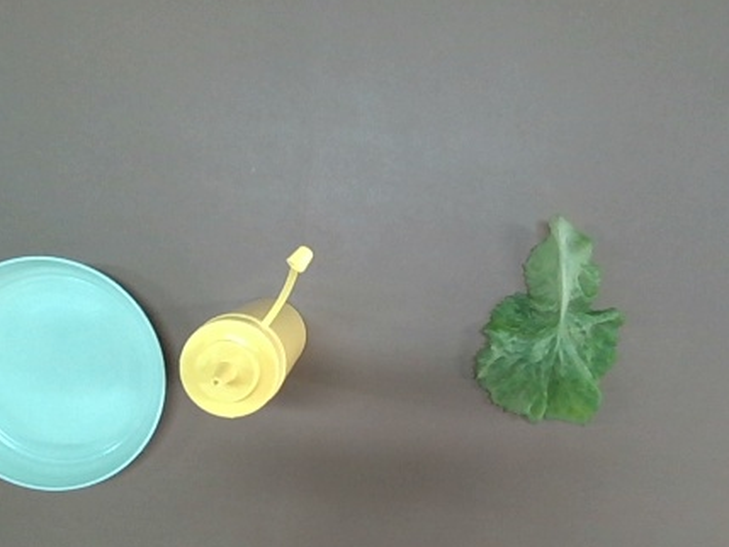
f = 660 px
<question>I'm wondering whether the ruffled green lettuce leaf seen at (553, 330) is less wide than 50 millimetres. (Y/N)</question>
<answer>N</answer>
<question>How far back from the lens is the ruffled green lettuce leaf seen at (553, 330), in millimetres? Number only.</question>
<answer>546</answer>
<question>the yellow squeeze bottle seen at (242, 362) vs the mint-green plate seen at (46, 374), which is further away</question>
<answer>mint-green plate</answer>
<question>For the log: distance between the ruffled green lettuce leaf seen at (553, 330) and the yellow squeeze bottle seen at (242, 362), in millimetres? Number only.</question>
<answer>275</answer>
